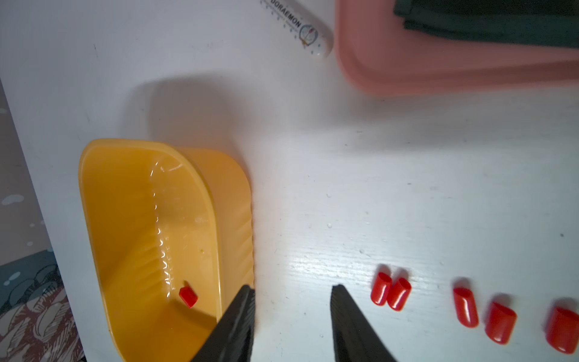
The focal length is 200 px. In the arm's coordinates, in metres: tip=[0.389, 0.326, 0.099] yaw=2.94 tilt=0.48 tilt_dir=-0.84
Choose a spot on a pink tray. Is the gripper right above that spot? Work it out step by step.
Pink tray: pixel (393, 61)
Spot straight below the gripper: (330, 224)
Error right in the image: about 0.038 m
Error up in the image: about 0.116 m
Image right, in the arm's axes = (cos(yaw), sin(yaw)) = (cos(2.94), sin(2.94)) = (-0.980, 0.200)
Image up, in the arm's axes = (-sin(yaw), cos(yaw)) = (-0.200, -0.980)
Move = error right * image right + error up * image up = 0.038 * (-0.980, 0.200) + 0.116 * (-0.200, -0.980) = (-0.060, -0.106) m
Goal = tip + move = (0.389, 0.326) + (-0.060, -0.106) = (0.329, 0.220) m
Distance to move = sqrt((-0.060)^2 + (-0.106)^2) = 0.122 m
Lined up (within 0.02 m)? 0.122 >= 0.02, so no
